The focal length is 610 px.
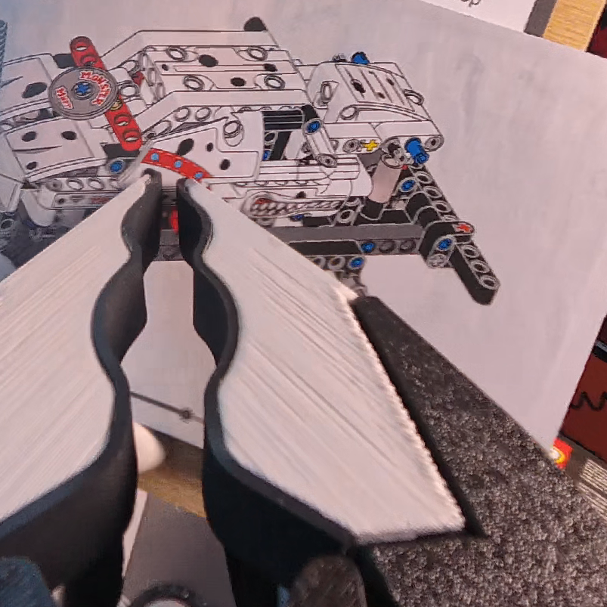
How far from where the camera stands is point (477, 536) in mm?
72

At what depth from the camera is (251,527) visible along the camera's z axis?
0.075 metres

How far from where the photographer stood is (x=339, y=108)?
5.92 inches

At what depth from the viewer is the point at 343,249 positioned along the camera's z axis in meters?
0.155

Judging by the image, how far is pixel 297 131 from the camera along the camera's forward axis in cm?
14.9

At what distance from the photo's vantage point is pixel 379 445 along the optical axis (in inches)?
3.10

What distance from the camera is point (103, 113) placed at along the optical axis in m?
0.141

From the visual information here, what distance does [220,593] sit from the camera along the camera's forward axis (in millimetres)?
317
